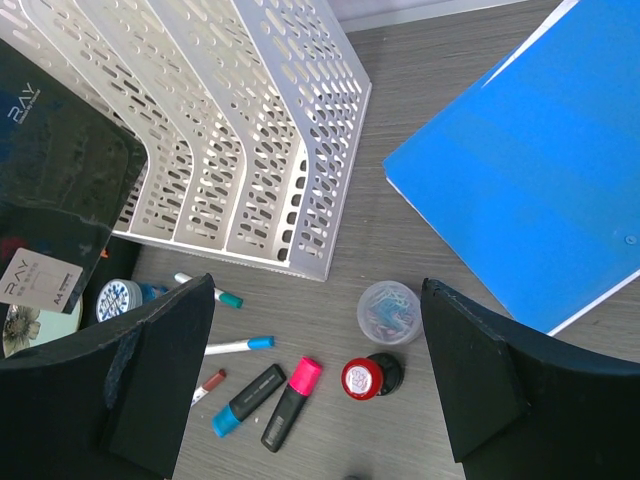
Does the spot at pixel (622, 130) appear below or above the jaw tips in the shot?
The spot at pixel (622, 130) appears above the jaw tips in the shot.
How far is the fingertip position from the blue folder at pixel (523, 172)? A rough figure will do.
It measures 32 centimeters.
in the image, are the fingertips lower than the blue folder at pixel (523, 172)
Yes.
